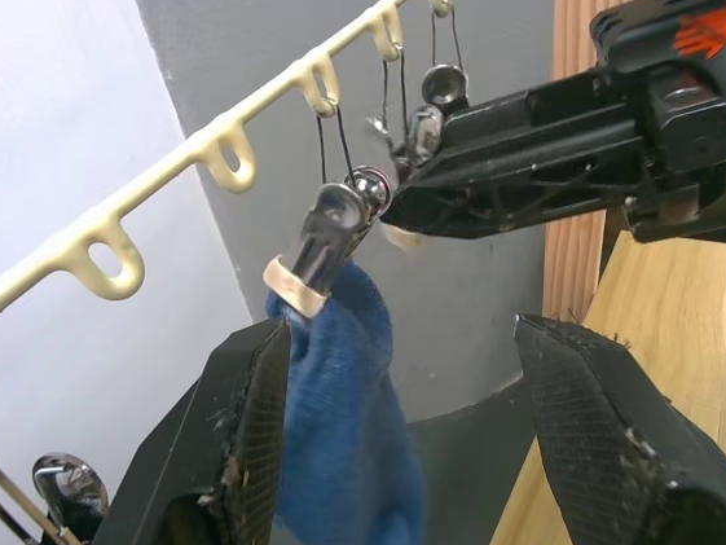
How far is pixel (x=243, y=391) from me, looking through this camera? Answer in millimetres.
Around 70 mm.

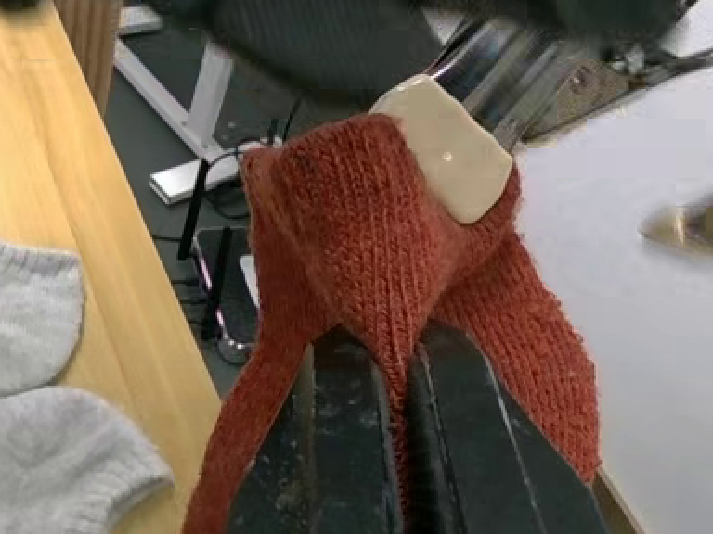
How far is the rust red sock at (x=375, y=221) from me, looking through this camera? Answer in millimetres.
Around 90 mm.

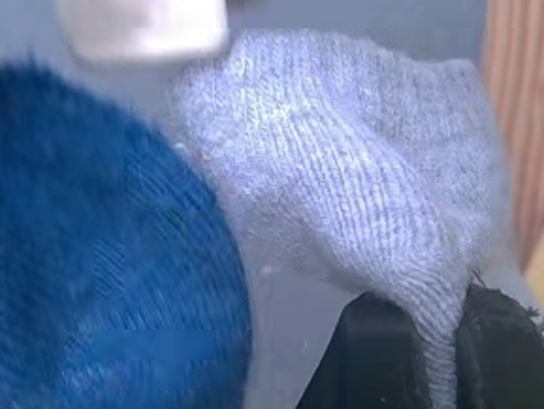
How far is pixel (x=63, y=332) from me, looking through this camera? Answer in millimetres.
Around 97 mm.

